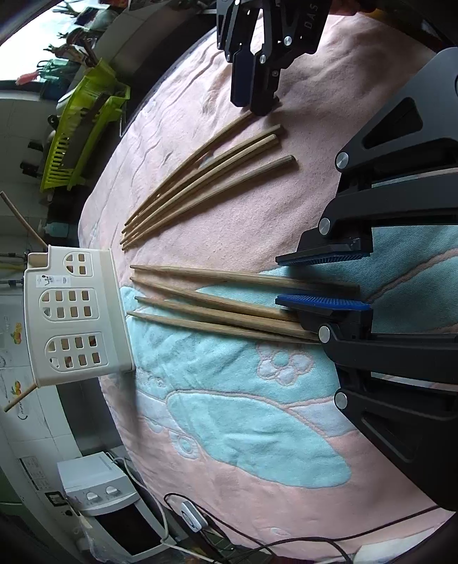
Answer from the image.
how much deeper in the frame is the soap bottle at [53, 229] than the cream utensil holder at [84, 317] by 507 millimetres
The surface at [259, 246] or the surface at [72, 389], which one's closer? The surface at [259, 246] is nearer.
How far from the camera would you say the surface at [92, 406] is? 583 millimetres or so.
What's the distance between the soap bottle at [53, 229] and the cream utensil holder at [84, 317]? Around 847 millimetres, point to point.
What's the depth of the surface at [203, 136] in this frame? It's 179 millimetres away.
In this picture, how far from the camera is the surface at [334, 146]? It's about 105 millimetres away.
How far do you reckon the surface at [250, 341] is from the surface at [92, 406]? Straight line: 798 millimetres.
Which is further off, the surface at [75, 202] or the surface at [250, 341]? I'd go with the surface at [75, 202].
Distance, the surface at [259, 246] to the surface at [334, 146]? Looks like 85 millimetres.
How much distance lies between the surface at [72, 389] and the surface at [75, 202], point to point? 811 millimetres or so.
